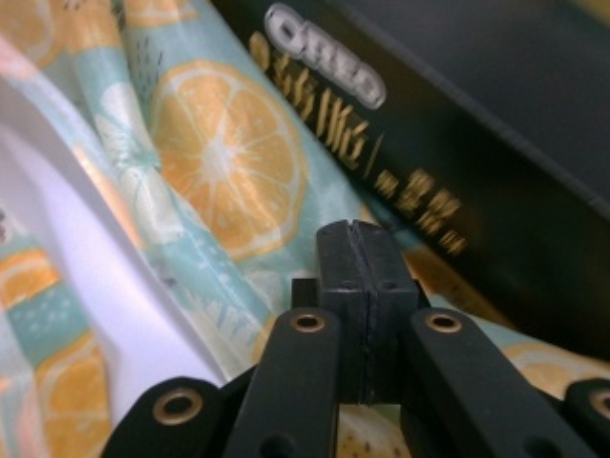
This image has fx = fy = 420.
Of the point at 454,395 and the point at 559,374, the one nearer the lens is the point at 454,395.
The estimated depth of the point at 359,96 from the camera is 10 centimeters.
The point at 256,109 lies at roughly 10 centimeters from the camera.
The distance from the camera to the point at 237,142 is 10 centimeters.
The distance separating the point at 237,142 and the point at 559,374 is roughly 8 centimeters.
